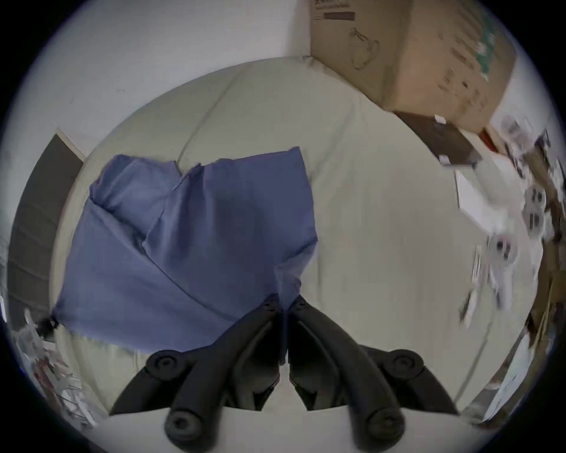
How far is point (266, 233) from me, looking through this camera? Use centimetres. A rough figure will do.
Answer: 16 cm
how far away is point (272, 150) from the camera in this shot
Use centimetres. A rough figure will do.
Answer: 21 cm
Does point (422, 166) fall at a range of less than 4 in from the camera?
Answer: Nope
